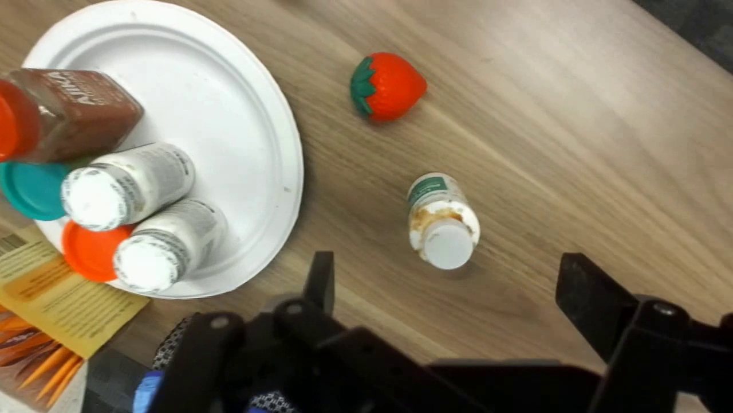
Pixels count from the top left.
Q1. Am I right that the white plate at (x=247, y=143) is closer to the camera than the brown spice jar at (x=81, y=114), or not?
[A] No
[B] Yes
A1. [A]

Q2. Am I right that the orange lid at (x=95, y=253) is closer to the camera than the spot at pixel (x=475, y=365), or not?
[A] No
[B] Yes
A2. [A]

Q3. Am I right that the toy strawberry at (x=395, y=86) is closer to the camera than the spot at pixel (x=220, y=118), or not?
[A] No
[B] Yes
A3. [B]

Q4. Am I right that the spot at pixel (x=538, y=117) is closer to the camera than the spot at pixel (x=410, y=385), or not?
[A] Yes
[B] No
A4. [B]

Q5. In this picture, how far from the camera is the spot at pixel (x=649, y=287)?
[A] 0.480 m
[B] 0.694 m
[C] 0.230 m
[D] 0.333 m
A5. [D]

